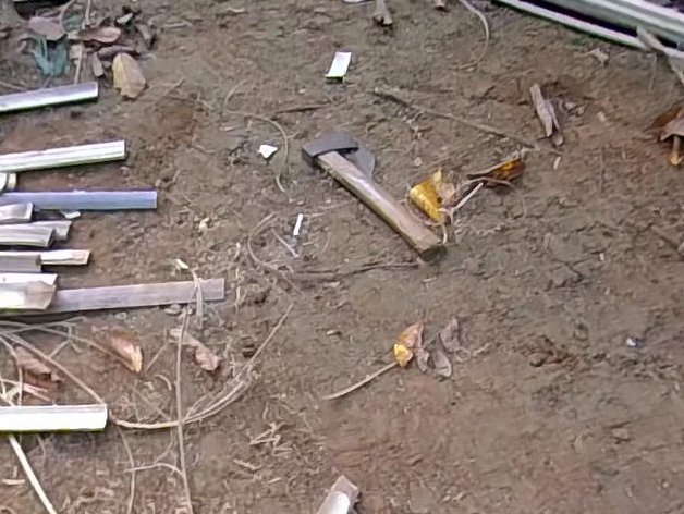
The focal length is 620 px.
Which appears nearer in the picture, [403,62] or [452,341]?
[452,341]

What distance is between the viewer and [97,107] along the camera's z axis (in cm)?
105.2

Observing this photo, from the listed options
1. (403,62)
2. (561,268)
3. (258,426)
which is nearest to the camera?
(258,426)

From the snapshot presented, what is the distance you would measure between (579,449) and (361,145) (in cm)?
53.9

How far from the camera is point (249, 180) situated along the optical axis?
946 millimetres

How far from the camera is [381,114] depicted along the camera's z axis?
40.35 inches

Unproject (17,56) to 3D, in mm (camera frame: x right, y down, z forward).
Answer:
(-597, -370, 1148)

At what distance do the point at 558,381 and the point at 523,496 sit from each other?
145 mm

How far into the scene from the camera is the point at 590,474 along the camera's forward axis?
663 mm

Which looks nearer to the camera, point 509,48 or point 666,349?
point 666,349

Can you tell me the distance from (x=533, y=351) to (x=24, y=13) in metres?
1.16

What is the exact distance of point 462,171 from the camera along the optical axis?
93.7cm

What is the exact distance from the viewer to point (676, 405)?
0.70m

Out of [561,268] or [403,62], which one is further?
[403,62]

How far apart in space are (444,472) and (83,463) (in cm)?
39.8

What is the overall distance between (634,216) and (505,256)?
0.20 m

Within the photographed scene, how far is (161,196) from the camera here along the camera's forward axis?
3.065ft

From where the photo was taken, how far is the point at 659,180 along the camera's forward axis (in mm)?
909

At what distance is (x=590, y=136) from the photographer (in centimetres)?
96.8

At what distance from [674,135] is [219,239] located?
0.69 meters

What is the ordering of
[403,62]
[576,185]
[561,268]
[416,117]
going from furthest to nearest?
[403,62]
[416,117]
[576,185]
[561,268]

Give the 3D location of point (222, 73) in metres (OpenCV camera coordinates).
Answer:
(-0.213, -0.327, 1.113)

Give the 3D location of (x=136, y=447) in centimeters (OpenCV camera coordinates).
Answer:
(-22.9, 21.2, 69.6)
